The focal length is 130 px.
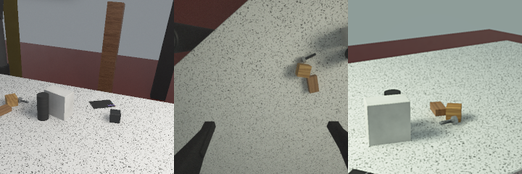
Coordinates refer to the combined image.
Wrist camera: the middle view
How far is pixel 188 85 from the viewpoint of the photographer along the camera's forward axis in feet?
1.367

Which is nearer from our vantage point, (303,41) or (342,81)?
(303,41)

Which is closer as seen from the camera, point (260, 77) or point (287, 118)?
point (260, 77)

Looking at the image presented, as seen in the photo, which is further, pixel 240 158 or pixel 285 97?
pixel 240 158

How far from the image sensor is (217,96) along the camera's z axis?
0.423 m

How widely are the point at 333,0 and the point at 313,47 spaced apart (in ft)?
0.369

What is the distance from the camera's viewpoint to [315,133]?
0.445 meters

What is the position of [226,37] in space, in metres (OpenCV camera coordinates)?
(-0.098, -0.139, 0.355)

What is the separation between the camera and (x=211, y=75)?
1.305ft

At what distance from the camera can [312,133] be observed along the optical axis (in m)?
0.446

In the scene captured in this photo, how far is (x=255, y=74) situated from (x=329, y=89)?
0.231 meters

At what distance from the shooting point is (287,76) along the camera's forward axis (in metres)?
0.381

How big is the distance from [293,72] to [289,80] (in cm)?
2.6

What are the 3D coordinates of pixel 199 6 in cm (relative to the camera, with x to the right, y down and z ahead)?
(-50.0, -65.7, 102.9)

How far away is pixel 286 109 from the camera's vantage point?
1.379 ft

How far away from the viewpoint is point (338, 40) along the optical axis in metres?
0.336

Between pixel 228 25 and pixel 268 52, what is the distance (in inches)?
5.12
